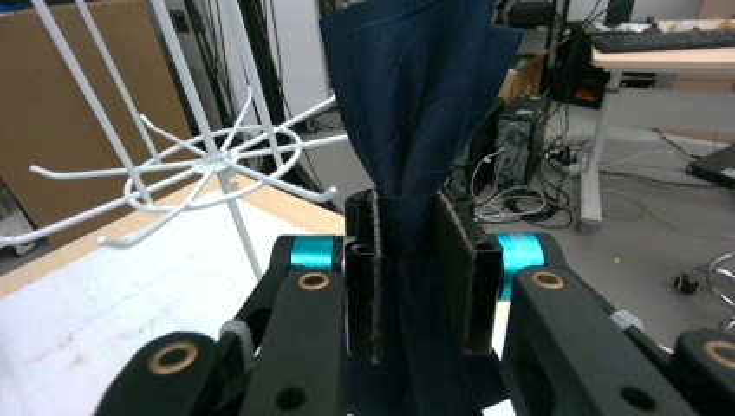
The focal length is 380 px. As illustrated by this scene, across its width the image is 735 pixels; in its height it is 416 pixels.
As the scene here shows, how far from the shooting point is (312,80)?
260.2 cm

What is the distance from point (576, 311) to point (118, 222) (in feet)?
2.205

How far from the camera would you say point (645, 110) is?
1.468m

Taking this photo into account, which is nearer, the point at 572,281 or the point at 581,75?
the point at 572,281

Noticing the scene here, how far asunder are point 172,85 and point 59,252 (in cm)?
150.0

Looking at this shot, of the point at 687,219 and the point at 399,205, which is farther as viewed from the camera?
the point at 687,219

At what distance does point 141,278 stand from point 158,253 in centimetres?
4.5

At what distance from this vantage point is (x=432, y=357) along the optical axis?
97mm

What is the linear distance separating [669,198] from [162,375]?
78.10 inches

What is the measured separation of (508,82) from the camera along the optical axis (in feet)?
7.247

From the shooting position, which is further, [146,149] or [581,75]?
[581,75]

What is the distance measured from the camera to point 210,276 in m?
0.441

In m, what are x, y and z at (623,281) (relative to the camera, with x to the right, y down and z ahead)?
(0.822, 0.241, 1.205)

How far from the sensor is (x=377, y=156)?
0.341ft

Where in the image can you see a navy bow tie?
(416, 96)

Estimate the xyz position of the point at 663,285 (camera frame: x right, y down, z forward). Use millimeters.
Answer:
(933, 247, 1182)

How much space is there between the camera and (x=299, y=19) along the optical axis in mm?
2365

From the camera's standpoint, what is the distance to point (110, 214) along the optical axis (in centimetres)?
177.0
